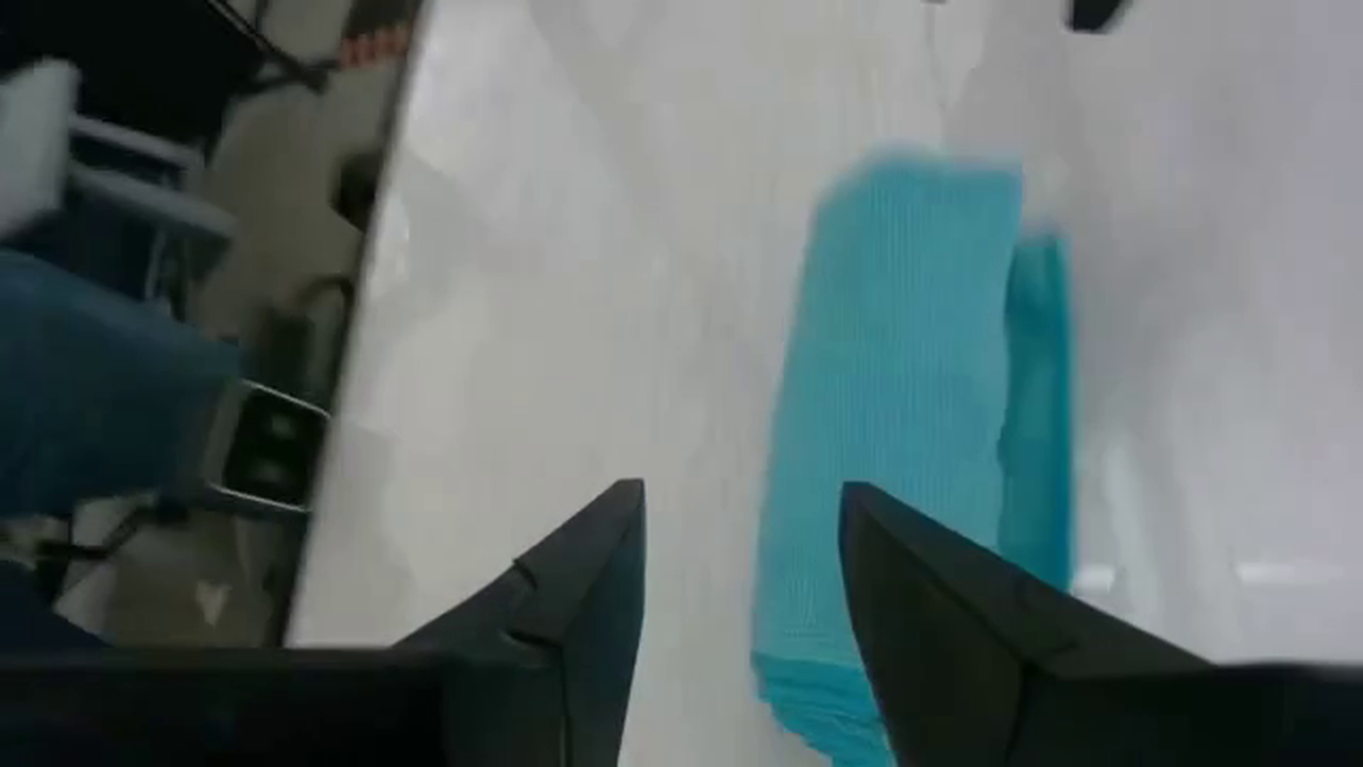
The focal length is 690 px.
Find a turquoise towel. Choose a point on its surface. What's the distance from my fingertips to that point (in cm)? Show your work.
Where the fingertips would meet: at (751, 505), depth ~ 10.9 cm
Turquoise towel: at (901, 384), depth ~ 17.9 cm
Forward = object depth - fingertip depth = 17.9 - 10.9 = 7.0 cm
Right of the fingertips ~ 4.6 cm
Down from the fingertips ~ -1.9 cm
Total distance = sqrt(forward**2 + right**2 + down**2) = sqrt(7.0**2 + 4.6**2 + (-1.9)**2) = 8.6 cm
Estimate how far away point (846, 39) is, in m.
0.280
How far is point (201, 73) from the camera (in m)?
1.876
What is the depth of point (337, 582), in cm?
26.0
